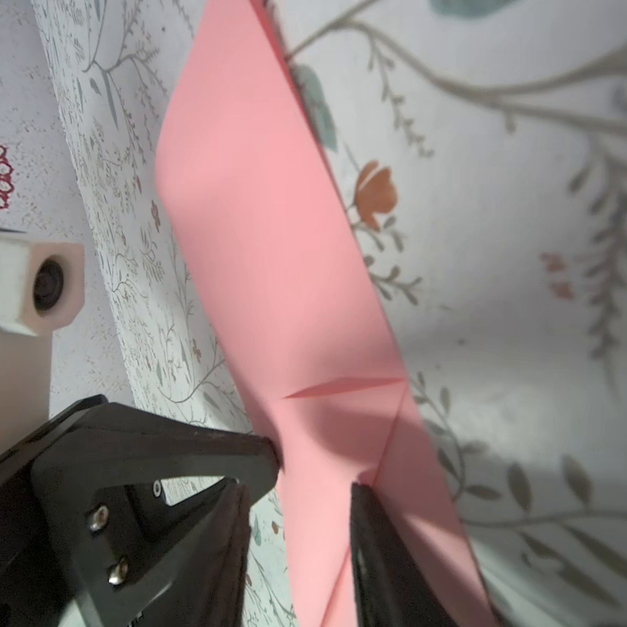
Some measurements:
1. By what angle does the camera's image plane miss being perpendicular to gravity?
56°
